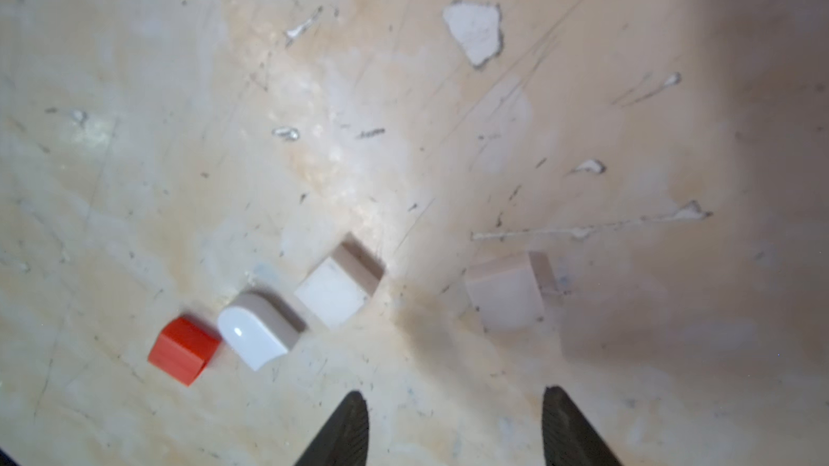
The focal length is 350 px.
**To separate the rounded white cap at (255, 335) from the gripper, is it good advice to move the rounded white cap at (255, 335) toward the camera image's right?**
No

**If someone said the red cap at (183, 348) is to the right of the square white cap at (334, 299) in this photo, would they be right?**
No

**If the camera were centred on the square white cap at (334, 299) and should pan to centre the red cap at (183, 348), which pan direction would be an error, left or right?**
Right

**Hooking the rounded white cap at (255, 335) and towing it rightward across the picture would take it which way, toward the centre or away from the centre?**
Toward the centre

